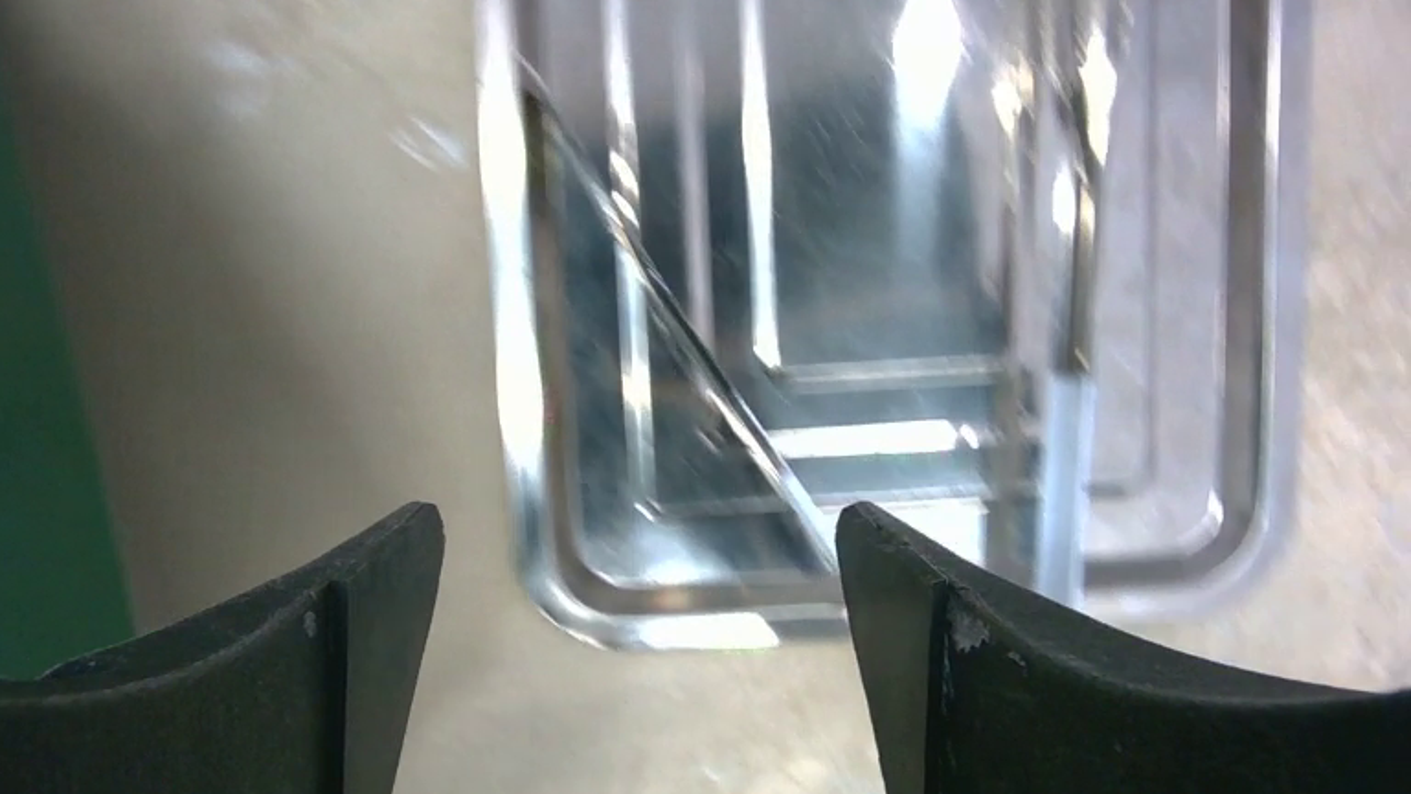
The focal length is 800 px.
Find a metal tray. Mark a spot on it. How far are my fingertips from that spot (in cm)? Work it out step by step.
Where the fingertips would meet: pixel (639, 520), depth ≈ 15.0 cm
Metal tray: pixel (790, 116), depth ≈ 25.9 cm
Forward = object depth - fingertip depth = 25.9 - 15.0 = 10.9 cm
Right of the fingertips ≈ 4.9 cm
Down from the fingertips ≈ -12.0 cm
Total distance = sqrt(forward^2 + right^2 + down^2) = sqrt(10.9^2 + 4.9^2 + (-12.0)^2) = 16.9 cm
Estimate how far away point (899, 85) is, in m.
0.26
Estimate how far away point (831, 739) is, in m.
0.28
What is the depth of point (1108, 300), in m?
0.26
